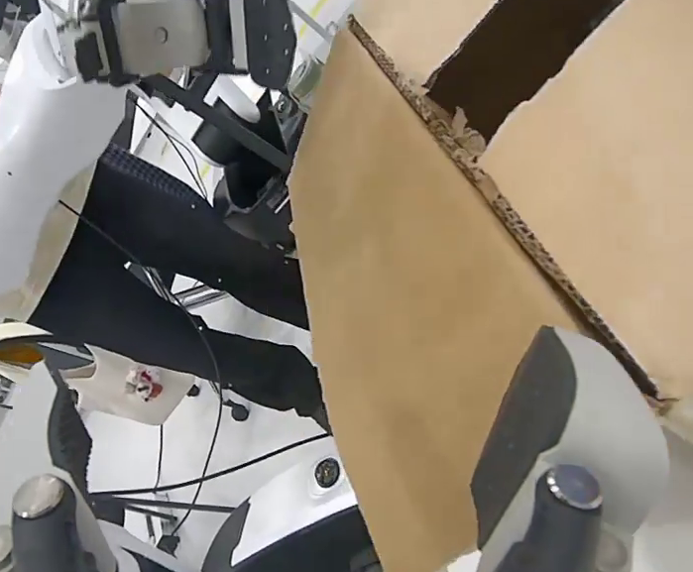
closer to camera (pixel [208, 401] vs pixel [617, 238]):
pixel [617, 238]
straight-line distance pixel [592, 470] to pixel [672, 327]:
0.057 m
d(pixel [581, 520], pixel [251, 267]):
1.026 m
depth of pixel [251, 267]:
1.062 m
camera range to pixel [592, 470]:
0.077 m
